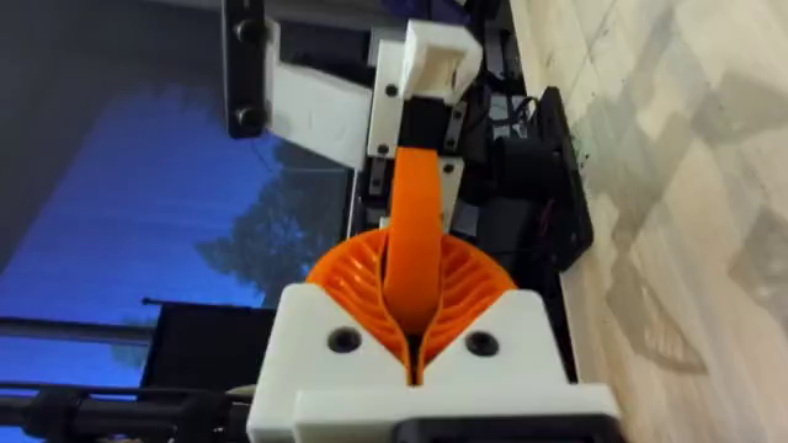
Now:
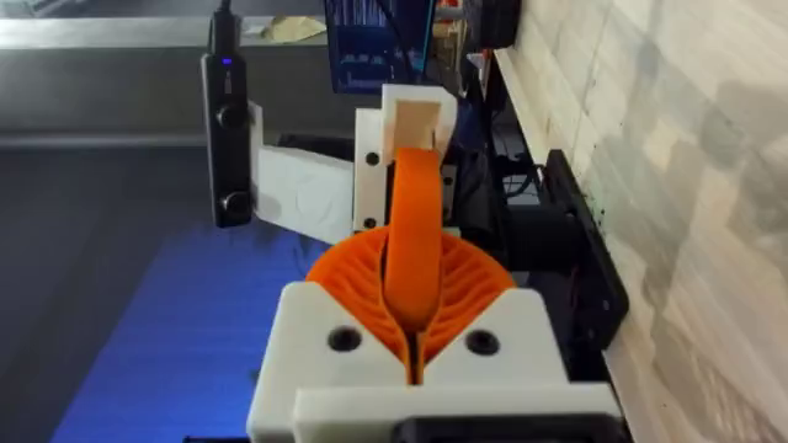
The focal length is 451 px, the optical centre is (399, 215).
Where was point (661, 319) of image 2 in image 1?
[623, 260]
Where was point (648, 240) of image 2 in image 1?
[623, 191]
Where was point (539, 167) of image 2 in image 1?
[532, 100]
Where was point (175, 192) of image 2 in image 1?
[124, 52]
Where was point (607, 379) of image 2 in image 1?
[560, 296]
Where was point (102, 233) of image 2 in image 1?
[40, 87]
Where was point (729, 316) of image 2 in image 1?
[677, 265]
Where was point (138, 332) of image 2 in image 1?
[87, 198]
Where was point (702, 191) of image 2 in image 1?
[682, 161]
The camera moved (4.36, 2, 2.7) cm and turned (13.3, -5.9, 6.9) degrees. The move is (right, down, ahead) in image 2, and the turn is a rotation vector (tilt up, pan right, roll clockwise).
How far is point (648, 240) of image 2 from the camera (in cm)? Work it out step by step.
Match in image 1: (623, 191)
Lens distortion: small
With the camera's turn undone = (623, 191) rotated by (-13.3, 5.9, -6.9) degrees = (688, 266)
Parallax in x = 688 - 648 = 40 px
Pixels from centre = 688 - 399 = 289 px
Depth = (focal length × move right - pixels from centre × move ahead) / parallax = (451 × 4.36 - 289 × 2.7) / 40 = (1966.36 - 780.3) / 40 = 1186.06 / 40 = 29.7 cm
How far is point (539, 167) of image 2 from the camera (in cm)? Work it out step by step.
Match in image 1: (532, 100)
Lens distortion: small
With the camera's turn undone = (532, 100) rotated by (-13.3, 5.9, -6.9) degrees = (570, 187)
Parallax in x = 570 - 539 = 31 px
Pixels from centre = 570 - 399 = 171 px
Depth = (focal length × move right - pixels from centre × move ahead) / parallax = (451 × 4.36 - 171 × 2.7) / 31 = (1966.36 - 461.7) / 31 = 1504.66 / 31 = 48.5 cm
